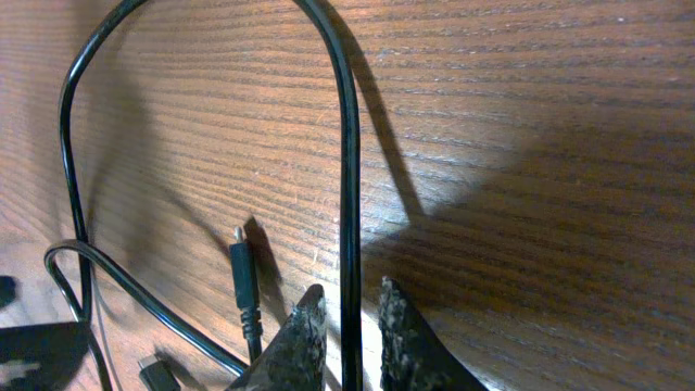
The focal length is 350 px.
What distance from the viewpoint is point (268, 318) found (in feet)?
0.41

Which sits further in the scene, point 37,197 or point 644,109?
point 37,197

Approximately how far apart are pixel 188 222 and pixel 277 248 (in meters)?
0.05

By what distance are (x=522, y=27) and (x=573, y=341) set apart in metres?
0.07

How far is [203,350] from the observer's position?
0.14m

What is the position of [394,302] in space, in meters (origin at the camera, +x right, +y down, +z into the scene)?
(0.012, 0.026, 0.083)

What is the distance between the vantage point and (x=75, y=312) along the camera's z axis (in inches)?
7.82

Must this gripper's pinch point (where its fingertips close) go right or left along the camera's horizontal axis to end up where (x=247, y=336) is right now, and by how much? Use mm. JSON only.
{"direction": "left", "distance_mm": 32}

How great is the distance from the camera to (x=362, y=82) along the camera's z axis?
97 mm

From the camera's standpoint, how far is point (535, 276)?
0.08 meters

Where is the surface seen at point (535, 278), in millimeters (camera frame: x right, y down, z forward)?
(43, 19, 79)

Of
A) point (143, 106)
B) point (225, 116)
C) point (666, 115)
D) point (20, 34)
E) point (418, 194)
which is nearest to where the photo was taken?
point (666, 115)

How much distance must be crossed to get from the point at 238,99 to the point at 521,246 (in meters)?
0.10

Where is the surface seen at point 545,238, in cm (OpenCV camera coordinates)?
(4.5, 1.0, 7.8)

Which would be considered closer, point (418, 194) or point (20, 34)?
point (418, 194)

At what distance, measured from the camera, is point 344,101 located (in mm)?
94

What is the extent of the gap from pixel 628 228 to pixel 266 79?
0.10 metres

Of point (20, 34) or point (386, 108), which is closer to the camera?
point (386, 108)

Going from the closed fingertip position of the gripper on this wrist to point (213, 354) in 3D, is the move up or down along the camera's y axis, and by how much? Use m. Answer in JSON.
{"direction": "down", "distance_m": 0.026}

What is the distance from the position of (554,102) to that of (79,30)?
21.5 cm

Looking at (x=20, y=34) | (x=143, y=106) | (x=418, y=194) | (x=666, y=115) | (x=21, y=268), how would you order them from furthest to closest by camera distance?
1. (x=21, y=268)
2. (x=20, y=34)
3. (x=143, y=106)
4. (x=418, y=194)
5. (x=666, y=115)

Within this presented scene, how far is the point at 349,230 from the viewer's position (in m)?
0.09

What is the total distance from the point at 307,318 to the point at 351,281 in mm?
16

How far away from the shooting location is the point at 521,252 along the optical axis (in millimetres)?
80

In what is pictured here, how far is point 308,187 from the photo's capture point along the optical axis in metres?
0.11

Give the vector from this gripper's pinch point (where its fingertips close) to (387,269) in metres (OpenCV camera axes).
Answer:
(0.012, -0.014, 0.004)

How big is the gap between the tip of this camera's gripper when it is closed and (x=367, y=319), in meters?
0.01
